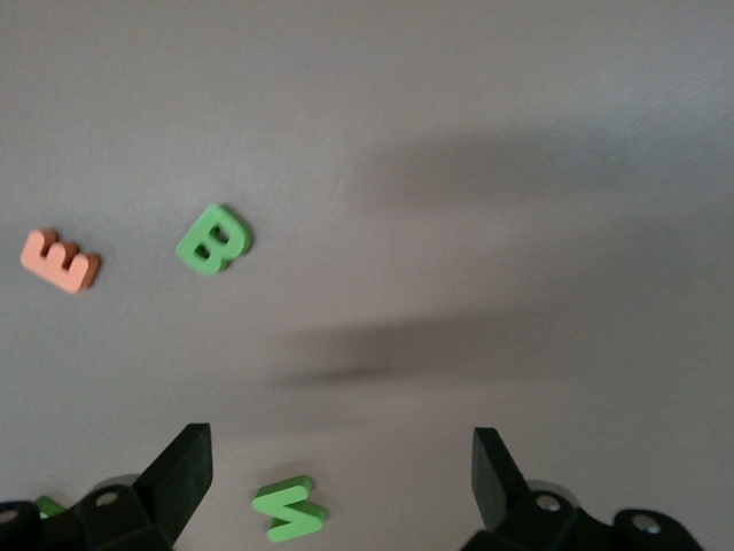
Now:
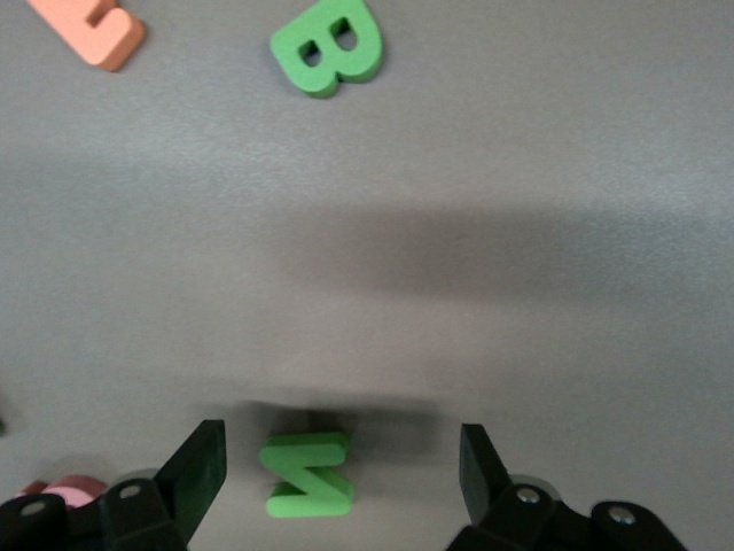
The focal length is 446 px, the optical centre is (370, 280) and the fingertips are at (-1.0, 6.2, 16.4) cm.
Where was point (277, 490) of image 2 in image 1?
[271, 524]
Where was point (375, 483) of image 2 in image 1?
[337, 504]
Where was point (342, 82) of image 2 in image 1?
[228, 263]
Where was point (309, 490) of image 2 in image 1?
[291, 520]
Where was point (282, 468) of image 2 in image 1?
[269, 509]
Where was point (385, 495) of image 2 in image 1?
[346, 511]
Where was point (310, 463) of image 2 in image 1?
[286, 502]
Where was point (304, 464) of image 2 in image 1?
[283, 503]
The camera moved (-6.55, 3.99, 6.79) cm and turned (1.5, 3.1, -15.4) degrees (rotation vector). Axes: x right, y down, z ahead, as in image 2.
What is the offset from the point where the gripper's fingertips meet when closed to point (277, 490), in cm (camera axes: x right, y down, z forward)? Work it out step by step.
Same point in image 1: (271, 524)
Lens distortion: small
With the camera's turn undone = (271, 524) rotated by (-1.5, -3.1, 15.4) degrees = (179, 504)
Disparity in x = 179 − 277 = -98 px
Pixels from centre = 179 − 370 = -191 px
Depth = (focal length × move right − pixels from centre × move ahead) / disparity = (446 × (-6.55) − (-191) × 6.79) / (-98) = (-2921.3 − (-1296.89)) / (-98) = -1624.41 / (-98) = 16.6 cm
Right of the camera = (x − centre x) × depth / focal length = (277 − 370) × 16.6 / 446 = -3.5 cm
Down from the camera = (y − centre y) × depth / focal length = (490 − 280) × 16.6 / 446 = 7.8 cm
Offset = (right, down, depth) − fingertips = (-3.5, 7.8, 16.6) − (-1.0, 6.2, 16.4) = (-2.5, 1.6, 0.2) cm
Would closing now pinch that exact spot? maybe
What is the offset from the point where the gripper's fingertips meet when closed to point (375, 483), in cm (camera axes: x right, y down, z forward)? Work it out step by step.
Same point in image 1: (337, 504)
Lens distortion: small
With the camera's turn undone = (337, 504) rotated by (-1.5, -3.1, 15.4) degrees = (251, 500)
Disparity in x = 251 − 375 = -124 px
Pixels from centre = 251 − 370 = -119 px
Depth = (focal length × move right − pixels from centre × move ahead) / disparity = (446 × (-6.55) − (-119) × 6.79) / (-124) = (-2921.3 − (-808.01)) / (-124) = -2113.29 / (-124) = 17.0 cm
Right of the camera = (x − centre x) × depth / focal length = (375 − 370) × 17.0 / 446 = 0.2 cm
Down from the camera = (y − centre y) × depth / focal length = (483 − 280) × 17.0 / 446 = 7.7 cm
Offset = (right, down, depth) − fingertips = (0.2, 7.7, 17.0) − (-1.0, 6.2, 16.4) = (1.2, 1.5, 0.6) cm
Would closing now pinch that exact spot? maybe
